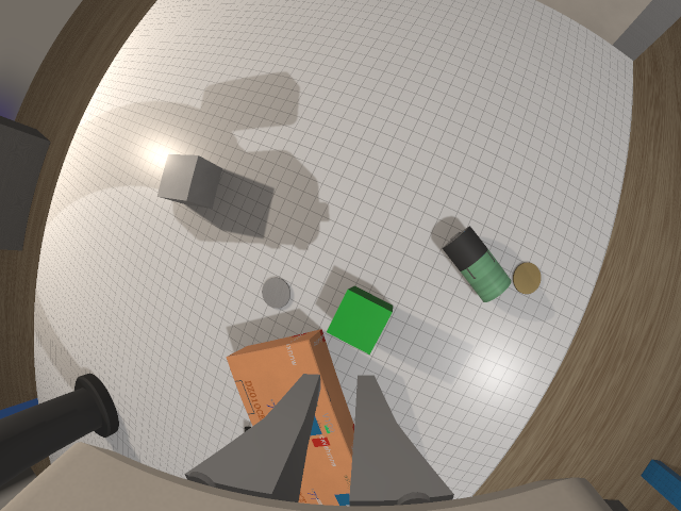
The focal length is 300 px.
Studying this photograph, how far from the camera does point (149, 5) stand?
1.222 metres

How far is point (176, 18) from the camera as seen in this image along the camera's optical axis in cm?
28.4

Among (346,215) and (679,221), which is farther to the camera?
(679,221)

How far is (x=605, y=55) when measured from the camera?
6.97 inches

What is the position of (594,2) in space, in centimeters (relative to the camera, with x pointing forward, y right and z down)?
(19.2, 34.3, -36.6)

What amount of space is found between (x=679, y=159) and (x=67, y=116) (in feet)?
11.684

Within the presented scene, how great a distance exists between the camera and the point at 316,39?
0.238m

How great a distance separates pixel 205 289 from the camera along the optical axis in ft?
0.816

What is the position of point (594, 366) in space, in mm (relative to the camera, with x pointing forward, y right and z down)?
(717, 879, 400)

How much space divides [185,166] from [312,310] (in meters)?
0.157

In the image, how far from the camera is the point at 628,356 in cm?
68.2

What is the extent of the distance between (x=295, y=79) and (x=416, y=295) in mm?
218

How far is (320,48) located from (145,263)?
27.5 centimetres

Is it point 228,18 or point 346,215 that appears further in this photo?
point 228,18

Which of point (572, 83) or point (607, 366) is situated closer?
point (572, 83)

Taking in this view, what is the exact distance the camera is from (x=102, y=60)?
127.4cm

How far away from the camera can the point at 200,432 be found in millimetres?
250
